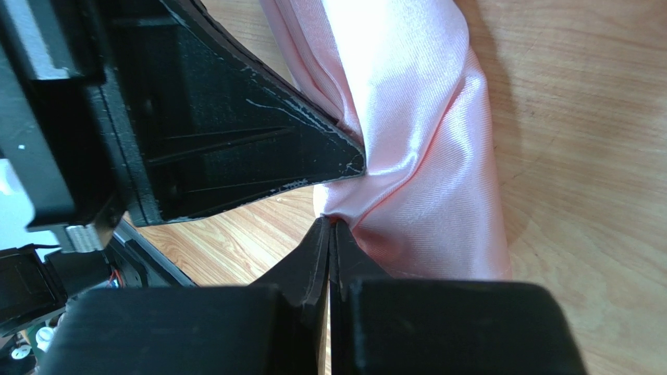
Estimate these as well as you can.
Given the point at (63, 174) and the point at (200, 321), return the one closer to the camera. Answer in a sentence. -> Weighing the point at (63, 174) against the point at (200, 321) for camera distance, the nearer is the point at (200, 321).
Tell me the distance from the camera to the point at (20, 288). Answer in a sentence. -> The camera sees the point at (20, 288) at a depth of 0.359 m.
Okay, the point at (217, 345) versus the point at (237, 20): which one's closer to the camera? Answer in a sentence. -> Between the point at (217, 345) and the point at (237, 20), the one that comes first in depth is the point at (217, 345).
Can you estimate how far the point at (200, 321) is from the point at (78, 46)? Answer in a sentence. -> The estimated distance from the point at (200, 321) to the point at (78, 46) is 0.083 m.
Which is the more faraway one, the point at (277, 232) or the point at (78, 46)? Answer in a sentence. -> In this photo, of the point at (277, 232) and the point at (78, 46), the more distant one is the point at (277, 232).
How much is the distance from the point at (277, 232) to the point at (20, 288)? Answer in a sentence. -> The point at (277, 232) and the point at (20, 288) sit about 0.344 m from each other.
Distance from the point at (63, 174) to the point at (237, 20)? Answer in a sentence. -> The straight-line distance between the point at (237, 20) and the point at (63, 174) is 0.121 m.
